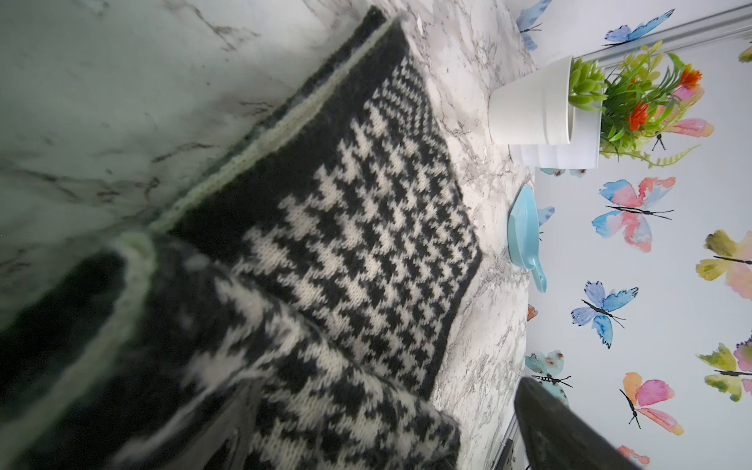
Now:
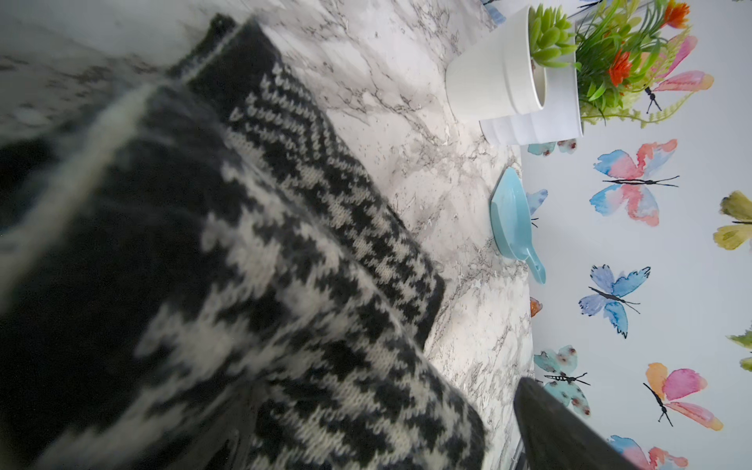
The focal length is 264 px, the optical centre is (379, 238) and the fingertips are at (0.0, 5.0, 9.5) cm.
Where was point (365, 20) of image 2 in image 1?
[442, 58]
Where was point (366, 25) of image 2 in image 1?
[442, 62]
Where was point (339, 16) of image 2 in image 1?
[426, 57]
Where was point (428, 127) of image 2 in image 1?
[473, 148]
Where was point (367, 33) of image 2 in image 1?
[442, 69]
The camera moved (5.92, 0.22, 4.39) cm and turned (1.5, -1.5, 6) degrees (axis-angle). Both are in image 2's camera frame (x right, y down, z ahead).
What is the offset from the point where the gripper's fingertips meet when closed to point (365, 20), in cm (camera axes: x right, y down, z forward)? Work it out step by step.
Same point in image 1: (442, 58)
Lens distortion: small
With the camera's turn undone = (442, 58) rotated by (-1.5, 1.5, -6) degrees = (430, 61)
Disparity in x = 430 - 365 = 65 px
Pixels from centre = 430 - 379 = 51 px
Depth = (focal length · move right - pixels from centre · move ahead) / disparity = (264 · 5.92 - 51 · 4.39) / 65 = (1562.88 - 223.89) / 65 = 1338.99 / 65 = 20.6 cm
Right of the camera ≈ -1.1 cm
Down from the camera ≈ -16.0 cm
From the fingertips = (right, down, depth) - fingertips = (-1.1, -16.0, 20.6) - (0.0, 5.0, 9.5) = (-1.1, -21.0, 11.1) cm
Between the fingers? no
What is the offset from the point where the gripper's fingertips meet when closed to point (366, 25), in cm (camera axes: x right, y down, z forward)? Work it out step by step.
Same point in image 1: (442, 62)
Lens distortion: small
With the camera's turn undone = (442, 62) rotated by (-1.5, 1.5, -6) degrees = (430, 65)
Disparity in x = 430 - 366 = 64 px
Pixels from centre = 430 - 379 = 51 px
Depth = (focal length · move right - pixels from centre · move ahead) / disparity = (264 · 5.92 - 51 · 4.39) / 64 = (1562.88 - 223.89) / 64 = 1338.99 / 64 = 20.9 cm
Right of the camera ≈ -1.0 cm
Down from the camera ≈ -15.9 cm
From the fingertips = (right, down, depth) - fingertips = (-1.0, -15.9, 20.9) - (0.0, 5.0, 9.5) = (-1.0, -20.9, 11.4) cm
Between the fingers? no
